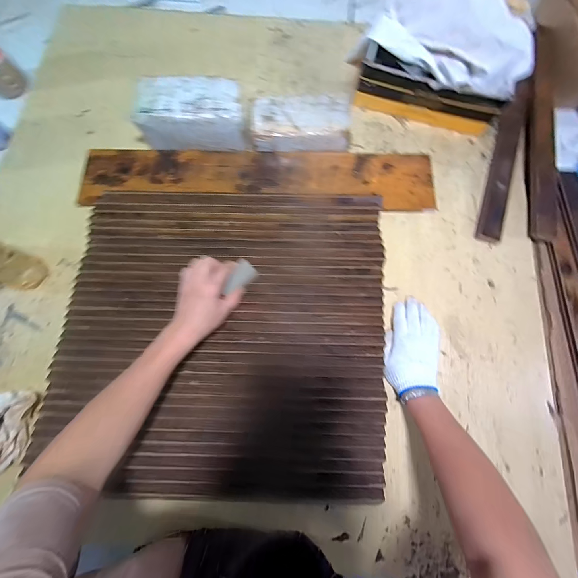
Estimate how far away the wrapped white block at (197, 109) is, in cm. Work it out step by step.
Edge pixels: (132, 116), (243, 116)
Actual size: about 23.3 cm
Apparent size = 243 - 132 = 111 px
Focal length: about 250 px
Distance from the camera = focal length * actual size / apparent size = 250 * 23.3 / 111 = 52.5 cm
